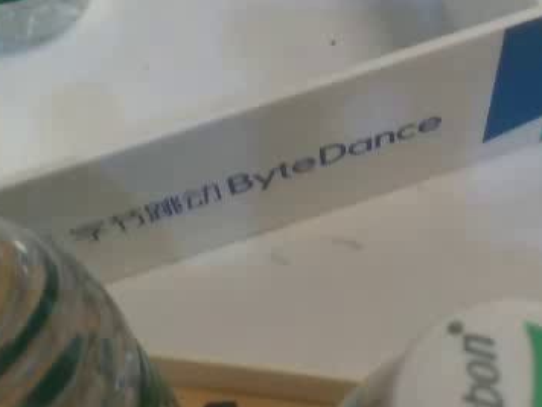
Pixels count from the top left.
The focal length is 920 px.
### the depth at point [516, 218]? A rough figure will do.
34 cm.

### For this image, is point [177, 108] less than 20 cm away from the camera?
No.

### Does point [268, 360] appear deeper in the image than point [31, 270]?
Yes.

### What is the distance between the camera and point [32, 320]? A rough figure will do.
18 cm.

### how far away is point [127, 374] from the camera in this shot
A rough figure will do.
21 cm.

### How far from the camera would you say point [99, 339] is? A rough figure will do.
20 cm.

### How far is it from point [268, 360] over to point [32, 320]? A rough figure will do.
16 cm.

### How far is point [127, 374] located from point [177, 108]? A rough figure will do.
18 cm.

